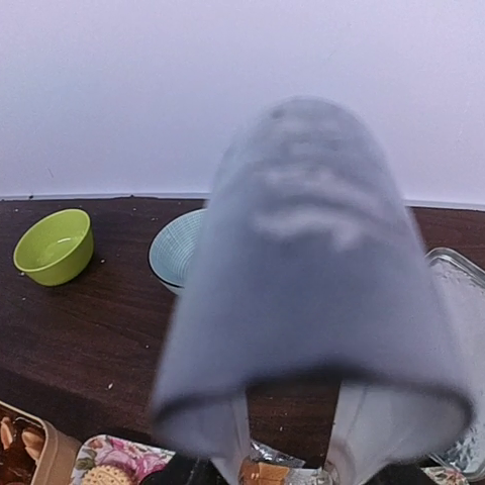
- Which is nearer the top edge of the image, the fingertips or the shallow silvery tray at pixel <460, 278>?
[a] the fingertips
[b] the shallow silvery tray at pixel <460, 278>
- [b]
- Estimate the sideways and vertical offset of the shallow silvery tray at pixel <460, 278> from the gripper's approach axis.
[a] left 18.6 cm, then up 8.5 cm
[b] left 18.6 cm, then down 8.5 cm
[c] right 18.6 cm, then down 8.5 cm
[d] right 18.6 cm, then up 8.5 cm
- [c]
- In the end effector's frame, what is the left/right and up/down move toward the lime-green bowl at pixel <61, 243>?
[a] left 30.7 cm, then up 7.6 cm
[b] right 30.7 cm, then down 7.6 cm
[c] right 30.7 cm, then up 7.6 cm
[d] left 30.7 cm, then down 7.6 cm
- [d]
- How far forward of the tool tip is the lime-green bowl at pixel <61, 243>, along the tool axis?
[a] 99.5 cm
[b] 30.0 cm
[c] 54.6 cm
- [b]
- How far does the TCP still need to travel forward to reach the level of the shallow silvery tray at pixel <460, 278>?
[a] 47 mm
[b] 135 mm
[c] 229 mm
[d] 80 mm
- [c]
